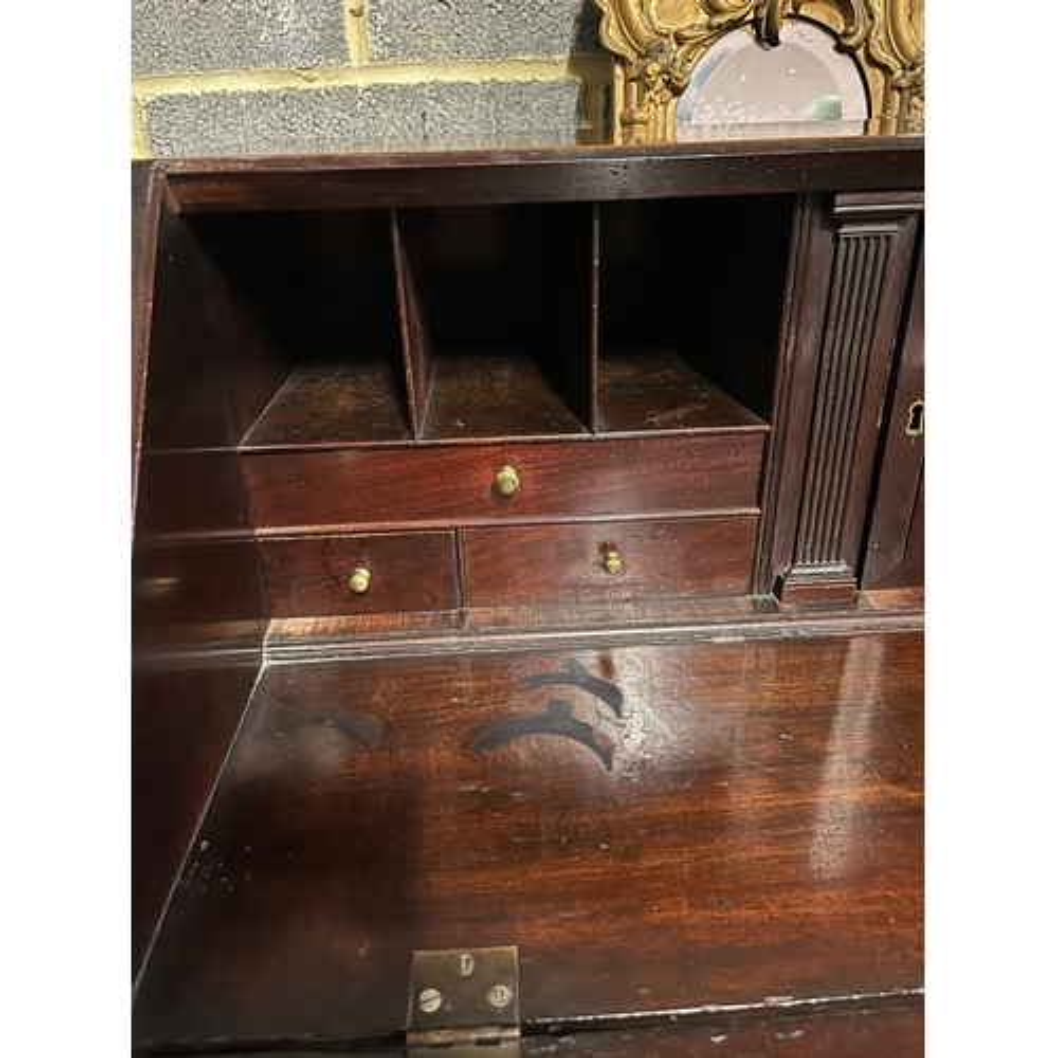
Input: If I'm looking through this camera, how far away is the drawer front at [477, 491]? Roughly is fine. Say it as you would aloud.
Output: seventy-six centimetres
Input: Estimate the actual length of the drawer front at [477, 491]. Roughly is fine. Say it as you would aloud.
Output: thirty-five centimetres
